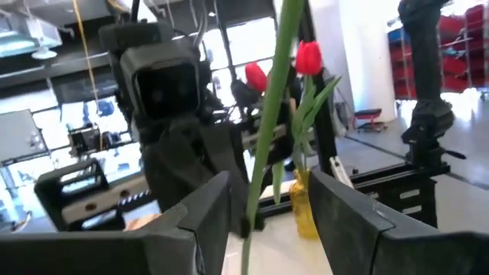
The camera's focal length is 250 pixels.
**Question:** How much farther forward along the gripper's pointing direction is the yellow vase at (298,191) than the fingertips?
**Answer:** 30.3 centimeters

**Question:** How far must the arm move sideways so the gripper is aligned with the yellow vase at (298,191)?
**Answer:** 8.4 centimeters to the right

